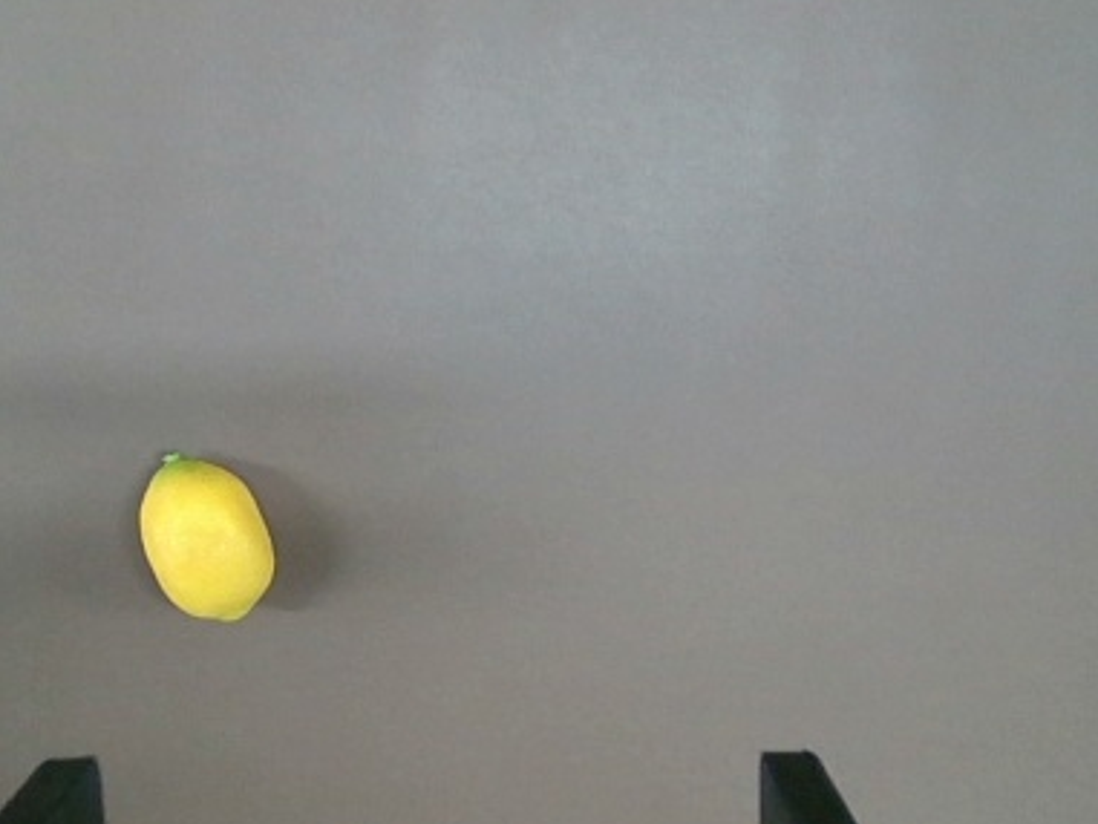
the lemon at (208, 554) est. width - 6 centimetres
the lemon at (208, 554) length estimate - 9 centimetres
